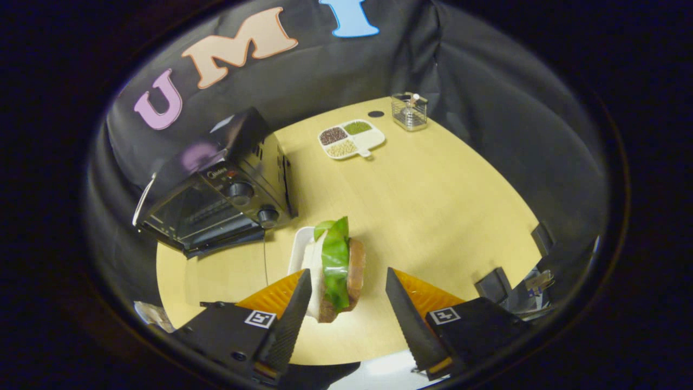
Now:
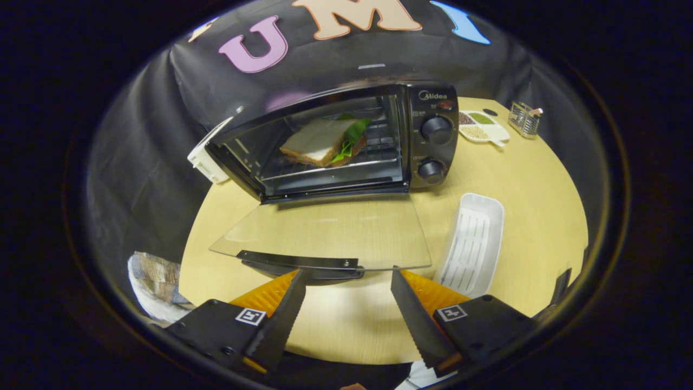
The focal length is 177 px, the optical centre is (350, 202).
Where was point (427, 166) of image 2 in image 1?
[261, 214]
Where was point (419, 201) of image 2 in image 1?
[281, 237]
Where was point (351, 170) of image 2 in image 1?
[227, 223]
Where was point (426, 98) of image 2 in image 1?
[214, 176]
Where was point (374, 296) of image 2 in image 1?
hidden
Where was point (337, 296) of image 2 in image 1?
hidden
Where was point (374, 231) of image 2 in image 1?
[252, 268]
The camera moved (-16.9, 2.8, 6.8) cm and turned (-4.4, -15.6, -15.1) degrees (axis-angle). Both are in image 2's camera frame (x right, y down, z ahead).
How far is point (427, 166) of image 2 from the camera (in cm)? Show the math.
Same point in image 1: (261, 214)
Lens distortion: too large to triangulate
Depth by eye ≈ 21.4 cm
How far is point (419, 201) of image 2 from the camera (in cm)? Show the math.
Same point in image 1: (281, 237)
Lens distortion: too large to triangulate
Depth by eye ≈ 27.5 cm
